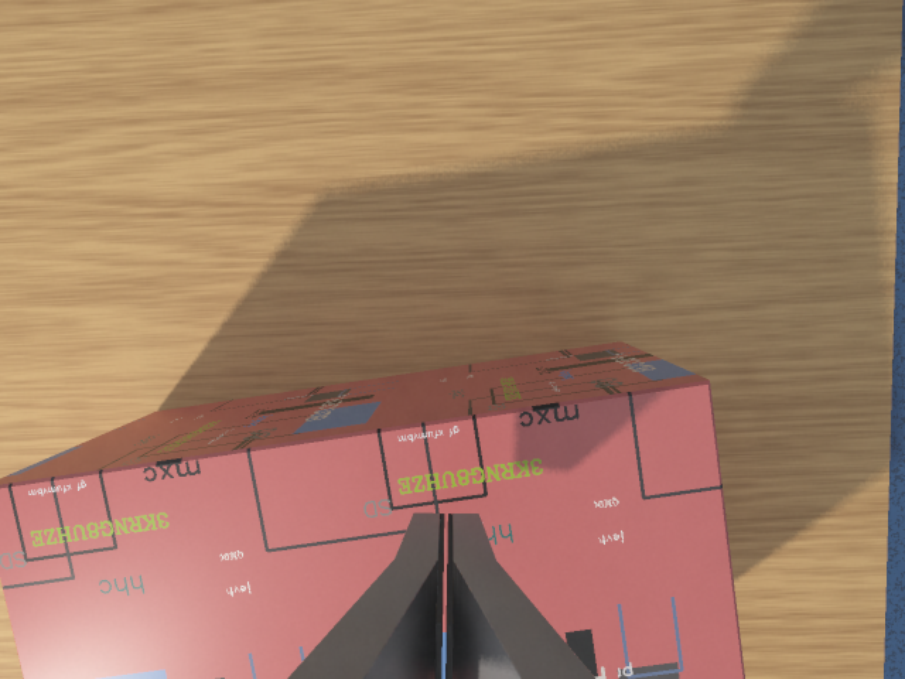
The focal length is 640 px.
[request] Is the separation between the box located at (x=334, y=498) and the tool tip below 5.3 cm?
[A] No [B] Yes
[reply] B
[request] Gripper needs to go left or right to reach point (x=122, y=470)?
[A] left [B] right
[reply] A
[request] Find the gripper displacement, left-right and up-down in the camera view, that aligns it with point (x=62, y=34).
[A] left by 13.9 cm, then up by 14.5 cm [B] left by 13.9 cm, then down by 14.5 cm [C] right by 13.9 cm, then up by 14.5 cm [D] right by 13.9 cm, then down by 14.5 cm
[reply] A
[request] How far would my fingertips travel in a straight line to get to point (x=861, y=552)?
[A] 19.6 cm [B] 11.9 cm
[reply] A
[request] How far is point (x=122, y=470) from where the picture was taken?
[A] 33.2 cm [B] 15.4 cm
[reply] B
